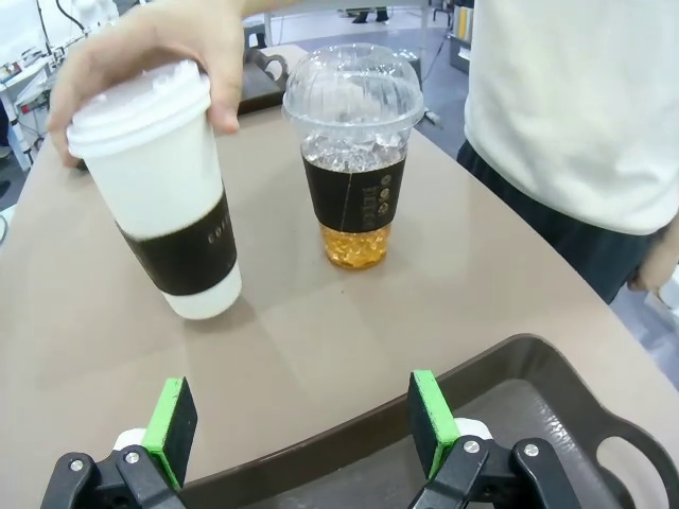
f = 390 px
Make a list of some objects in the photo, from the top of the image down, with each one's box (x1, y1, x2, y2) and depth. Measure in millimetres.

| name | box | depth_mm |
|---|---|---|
| clear plastic cup | [283, 43, 424, 268] | 207 |
| brown plastic tray | [238, 49, 289, 115] | 597 |
| brown plastic tray | [182, 335, 679, 509] | 240 |

